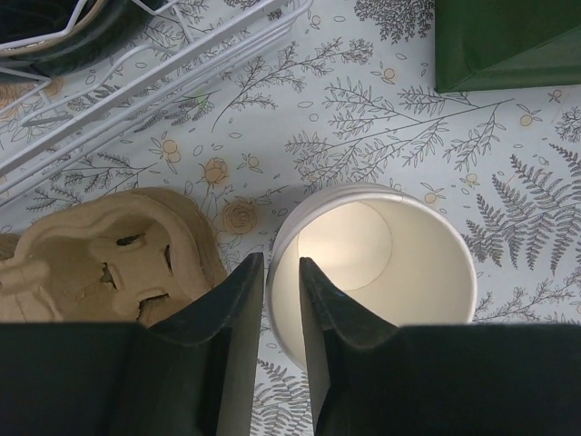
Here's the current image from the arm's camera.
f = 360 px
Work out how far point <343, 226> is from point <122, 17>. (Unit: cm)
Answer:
18.6 cm
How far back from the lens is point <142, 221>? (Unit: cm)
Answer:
20.7 cm
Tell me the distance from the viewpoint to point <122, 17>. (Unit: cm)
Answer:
21.0 cm
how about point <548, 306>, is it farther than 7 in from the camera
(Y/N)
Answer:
Y
